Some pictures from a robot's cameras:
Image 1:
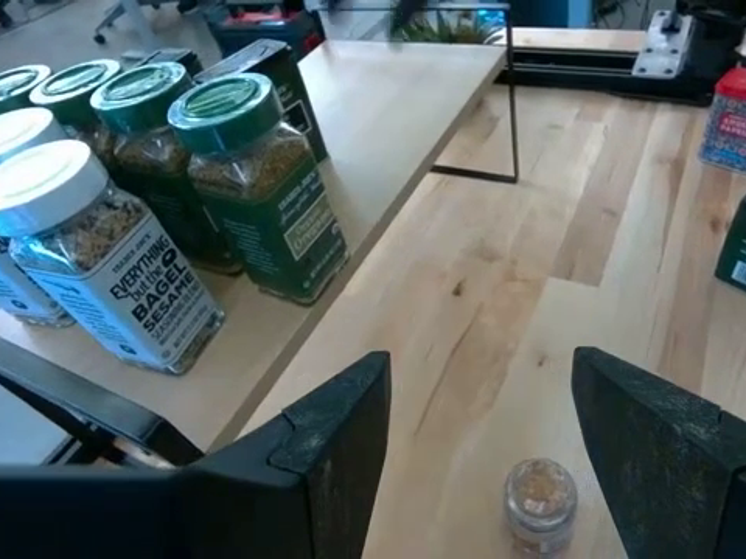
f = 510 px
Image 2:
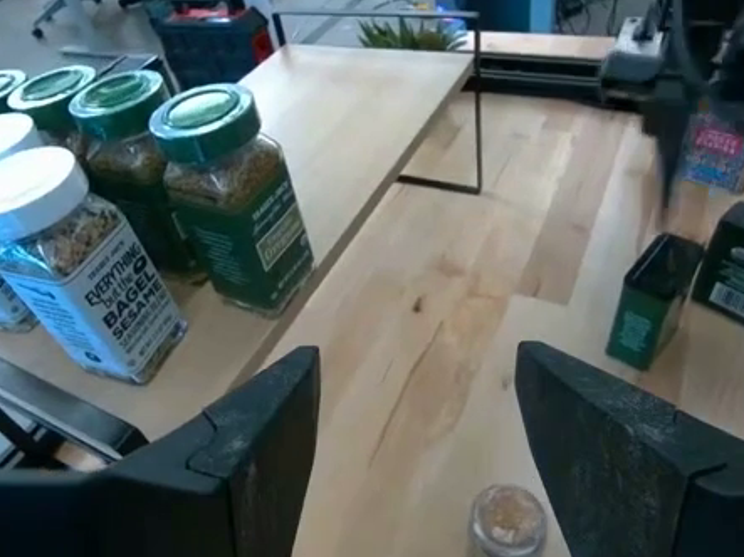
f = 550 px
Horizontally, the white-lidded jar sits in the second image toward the left.
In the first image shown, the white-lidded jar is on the left.
